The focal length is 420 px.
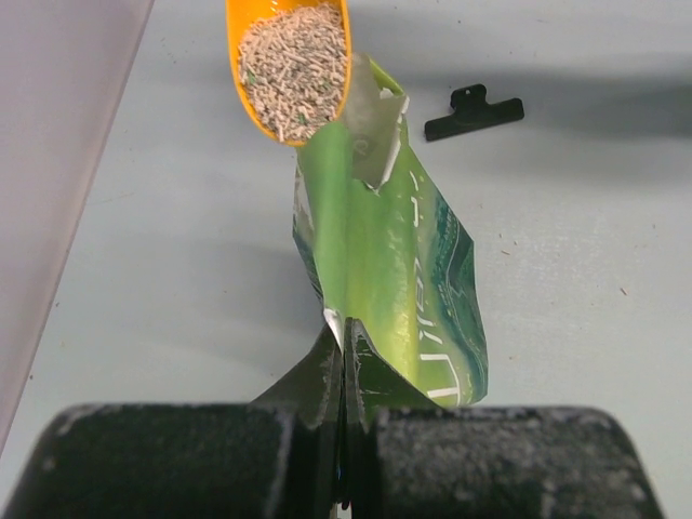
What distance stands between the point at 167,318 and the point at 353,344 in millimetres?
420

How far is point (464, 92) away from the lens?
436 mm

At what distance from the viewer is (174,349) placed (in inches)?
18.27

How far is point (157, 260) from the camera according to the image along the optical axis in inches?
19.60

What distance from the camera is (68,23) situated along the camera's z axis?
0.513 m

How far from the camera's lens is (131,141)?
55.3 cm

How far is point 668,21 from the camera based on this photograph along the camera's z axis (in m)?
0.421

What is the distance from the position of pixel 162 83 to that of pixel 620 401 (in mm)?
635

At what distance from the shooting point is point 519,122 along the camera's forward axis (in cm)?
43.4

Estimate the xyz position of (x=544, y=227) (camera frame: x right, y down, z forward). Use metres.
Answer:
(0.185, -0.035, 0.405)

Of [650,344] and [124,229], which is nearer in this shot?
[650,344]

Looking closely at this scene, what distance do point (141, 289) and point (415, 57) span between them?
1.360 ft

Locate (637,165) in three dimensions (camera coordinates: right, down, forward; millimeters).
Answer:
(271, -93, 398)

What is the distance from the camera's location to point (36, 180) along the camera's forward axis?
49.9 centimetres

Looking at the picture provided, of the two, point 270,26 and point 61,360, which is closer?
point 270,26

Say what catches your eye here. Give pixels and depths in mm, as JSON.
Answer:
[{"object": "scoop", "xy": [290, 64], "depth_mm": 199}]

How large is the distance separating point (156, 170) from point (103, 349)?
0.226m

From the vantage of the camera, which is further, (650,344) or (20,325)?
(20,325)
